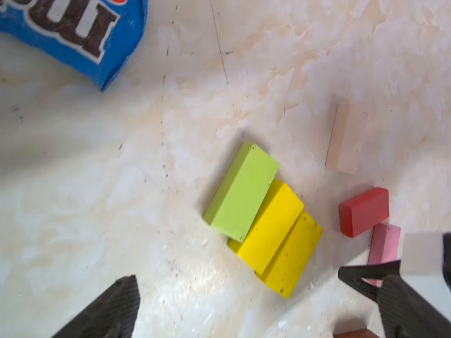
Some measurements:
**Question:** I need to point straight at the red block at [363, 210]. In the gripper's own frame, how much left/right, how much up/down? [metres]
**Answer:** Move 0.106 metres to the right and 0.082 metres down.

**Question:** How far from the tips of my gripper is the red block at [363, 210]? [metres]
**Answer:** About 0.194 metres from the red block at [363, 210].

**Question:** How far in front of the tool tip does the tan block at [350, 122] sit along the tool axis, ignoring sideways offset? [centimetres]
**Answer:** The tan block at [350, 122]: 17.6 centimetres.

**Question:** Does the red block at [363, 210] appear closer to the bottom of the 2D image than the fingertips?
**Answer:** No.

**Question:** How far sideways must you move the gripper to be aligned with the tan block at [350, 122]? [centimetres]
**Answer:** That's 9.3 centimetres to the right.

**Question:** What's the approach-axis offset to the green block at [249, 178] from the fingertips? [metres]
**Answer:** Still 0.093 metres.

